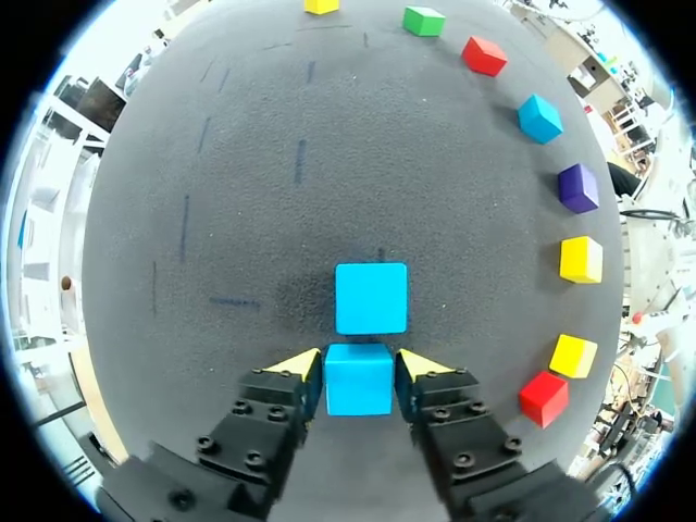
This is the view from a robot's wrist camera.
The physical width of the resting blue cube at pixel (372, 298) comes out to 3.2 centimeters.
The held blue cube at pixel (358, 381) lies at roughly 9.1 centimeters from the camera.
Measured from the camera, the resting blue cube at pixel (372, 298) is 9.6 centimeters away.
